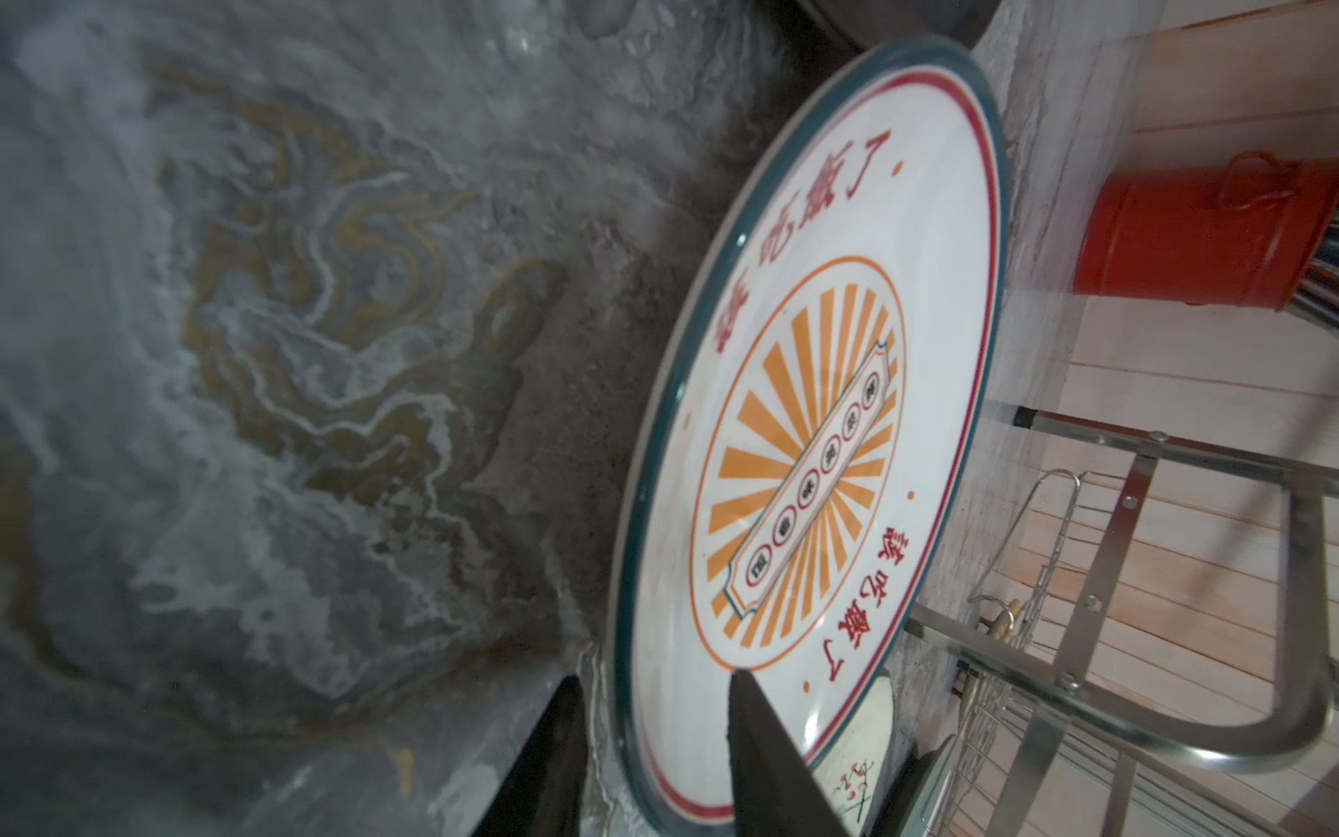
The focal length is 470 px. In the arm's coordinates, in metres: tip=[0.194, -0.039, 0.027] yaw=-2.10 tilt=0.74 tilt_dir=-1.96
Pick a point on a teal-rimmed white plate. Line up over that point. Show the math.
Teal-rimmed white plate: pixel (811, 423)
Where the gripper would land: (586, 637)
Gap right in the picture ~ 0.069 m
Gap up in the picture ~ 0.036 m
Picture right, in the arm's axes = (cos(yaw), sin(yaw)) = (cos(-2.10), sin(-2.10)) = (-0.505, -0.863)
Picture up, in the arm's axes = (-sin(yaw), cos(yaw)) = (0.863, -0.505)
Move = gap right * picture right + gap up * picture up = 0.069 * (-0.505, -0.863) + 0.036 * (0.863, -0.505) = (-0.004, -0.078) m
New position = tip + move = (0.194, -0.039) + (-0.004, -0.078) = (0.190, -0.117) m
Length of the move = sqrt((-0.004)**2 + (-0.078)**2) = 0.078 m
Lined up before moving (within 0.02 m)? 0.078 >= 0.02, so no
